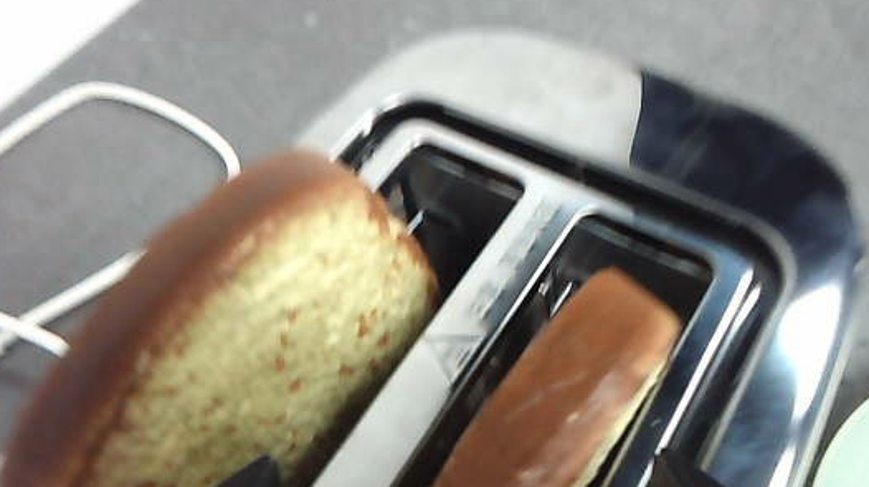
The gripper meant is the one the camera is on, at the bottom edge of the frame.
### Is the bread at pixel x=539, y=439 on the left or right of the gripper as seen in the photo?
Right

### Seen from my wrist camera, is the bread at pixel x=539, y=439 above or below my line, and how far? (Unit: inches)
Up 0.3 inches

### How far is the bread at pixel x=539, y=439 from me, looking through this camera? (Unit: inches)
4.6 inches

